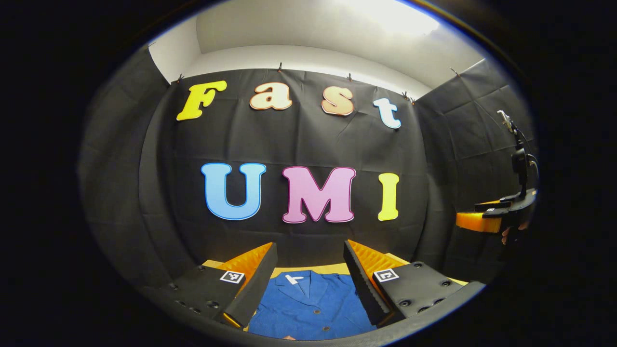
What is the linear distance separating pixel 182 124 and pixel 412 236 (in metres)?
1.71

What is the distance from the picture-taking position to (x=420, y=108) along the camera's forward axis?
35.15 inches

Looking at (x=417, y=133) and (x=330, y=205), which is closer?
(x=330, y=205)

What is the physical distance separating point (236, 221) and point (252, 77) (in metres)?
0.96

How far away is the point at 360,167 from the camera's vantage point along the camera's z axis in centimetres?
78.0

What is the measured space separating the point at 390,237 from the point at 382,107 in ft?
3.19

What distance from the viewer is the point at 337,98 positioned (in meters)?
0.83

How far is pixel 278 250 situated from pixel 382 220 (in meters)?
0.60

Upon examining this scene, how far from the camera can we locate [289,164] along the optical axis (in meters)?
0.74

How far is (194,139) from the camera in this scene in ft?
2.20

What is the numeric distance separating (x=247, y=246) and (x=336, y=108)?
1009 millimetres

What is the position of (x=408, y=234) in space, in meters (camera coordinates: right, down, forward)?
(0.666, 0.439, 0.798)

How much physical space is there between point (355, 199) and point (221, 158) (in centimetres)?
72.5

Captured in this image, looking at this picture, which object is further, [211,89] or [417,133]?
[417,133]

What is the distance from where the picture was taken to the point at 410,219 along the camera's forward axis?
80.7 centimetres

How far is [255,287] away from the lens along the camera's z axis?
69 millimetres

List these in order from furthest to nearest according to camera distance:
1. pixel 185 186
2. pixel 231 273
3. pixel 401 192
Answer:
1. pixel 401 192
2. pixel 185 186
3. pixel 231 273

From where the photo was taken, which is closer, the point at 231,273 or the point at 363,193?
the point at 231,273

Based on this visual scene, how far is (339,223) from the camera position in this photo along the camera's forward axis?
739 mm

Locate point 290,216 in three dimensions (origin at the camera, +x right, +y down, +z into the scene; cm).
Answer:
(-8.6, 21.8, 71.6)

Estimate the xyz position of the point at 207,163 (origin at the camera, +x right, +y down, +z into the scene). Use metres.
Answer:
(-0.524, -0.080, 0.673)

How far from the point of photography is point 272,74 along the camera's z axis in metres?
0.76

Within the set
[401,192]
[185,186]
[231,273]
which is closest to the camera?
[231,273]
